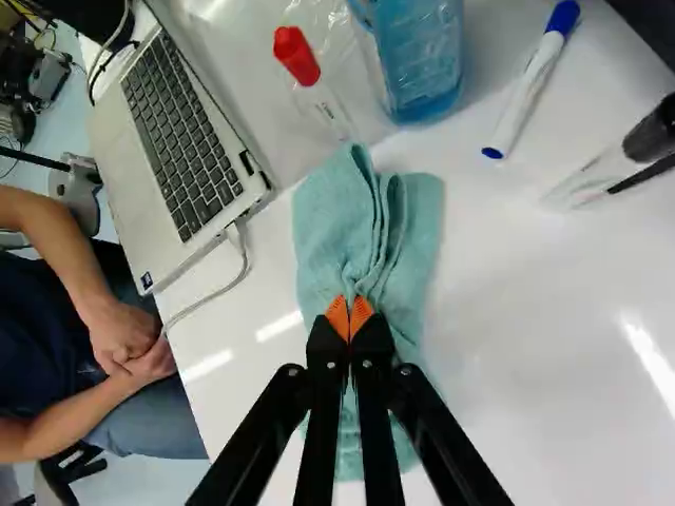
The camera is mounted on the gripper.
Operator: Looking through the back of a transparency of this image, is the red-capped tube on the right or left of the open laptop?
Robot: left
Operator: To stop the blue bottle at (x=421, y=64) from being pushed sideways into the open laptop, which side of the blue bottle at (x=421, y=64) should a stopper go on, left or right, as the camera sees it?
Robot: left
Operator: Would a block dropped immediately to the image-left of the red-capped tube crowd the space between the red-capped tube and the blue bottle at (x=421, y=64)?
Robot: no
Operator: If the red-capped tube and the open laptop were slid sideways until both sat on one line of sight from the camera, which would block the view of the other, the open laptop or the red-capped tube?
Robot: the red-capped tube
